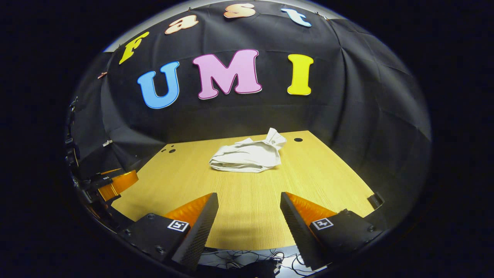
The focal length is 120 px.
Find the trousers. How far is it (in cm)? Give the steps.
Pixel: (247, 156)
Opposite edges: (214, 169), (285, 143)
Size in pixels = sqrt((285 - 214)**2 + (169 - 143)**2) = 76 px
Actual size ~ 35.6 cm
Distance = focal length * actual size / size in pixels = 120 * 35.6 / 76 = 56.2 cm
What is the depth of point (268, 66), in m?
0.563
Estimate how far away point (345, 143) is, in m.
0.685
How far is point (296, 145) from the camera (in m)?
0.680
